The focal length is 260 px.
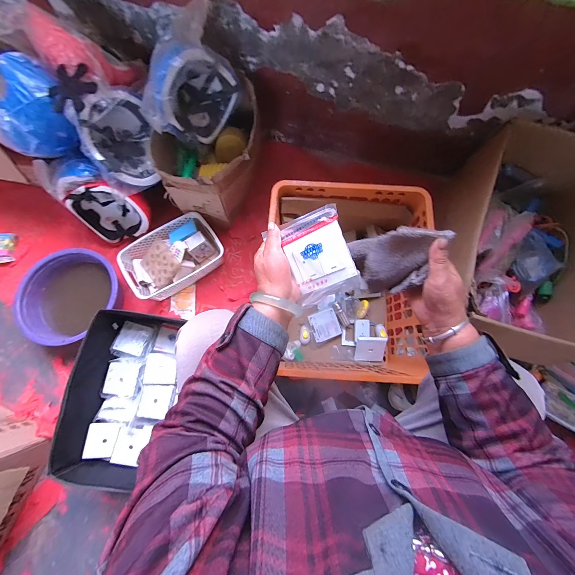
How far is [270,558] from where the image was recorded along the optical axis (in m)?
0.17

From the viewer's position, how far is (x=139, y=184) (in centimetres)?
76.0

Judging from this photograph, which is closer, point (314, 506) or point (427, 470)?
point (314, 506)

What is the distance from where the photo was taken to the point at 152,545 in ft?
0.54

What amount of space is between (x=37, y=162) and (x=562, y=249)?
1.43m

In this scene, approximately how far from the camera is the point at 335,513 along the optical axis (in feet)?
0.66

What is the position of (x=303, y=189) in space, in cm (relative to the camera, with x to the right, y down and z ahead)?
(4.2, -25.2, 66.5)

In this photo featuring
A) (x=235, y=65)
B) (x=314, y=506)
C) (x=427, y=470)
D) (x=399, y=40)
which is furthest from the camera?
(x=235, y=65)

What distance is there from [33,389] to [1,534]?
382 mm

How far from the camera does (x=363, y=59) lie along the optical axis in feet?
2.21

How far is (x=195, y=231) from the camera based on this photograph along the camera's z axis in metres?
0.85

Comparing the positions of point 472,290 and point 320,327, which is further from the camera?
point 320,327

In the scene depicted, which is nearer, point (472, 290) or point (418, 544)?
point (418, 544)

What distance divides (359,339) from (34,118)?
1.02 m

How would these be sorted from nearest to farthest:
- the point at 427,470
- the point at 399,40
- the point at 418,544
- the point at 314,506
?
the point at 418,544
the point at 314,506
the point at 427,470
the point at 399,40

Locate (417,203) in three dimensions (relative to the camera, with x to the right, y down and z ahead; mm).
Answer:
(331, -213, 656)

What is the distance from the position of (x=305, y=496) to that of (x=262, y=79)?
3.223 feet

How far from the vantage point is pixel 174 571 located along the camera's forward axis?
0.15 meters

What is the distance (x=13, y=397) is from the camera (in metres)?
0.82

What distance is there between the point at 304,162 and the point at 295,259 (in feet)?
2.70

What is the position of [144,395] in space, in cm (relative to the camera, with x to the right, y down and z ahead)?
(-41.7, 31.7, 75.7)

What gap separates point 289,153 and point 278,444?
1016 mm

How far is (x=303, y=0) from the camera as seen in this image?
595 mm
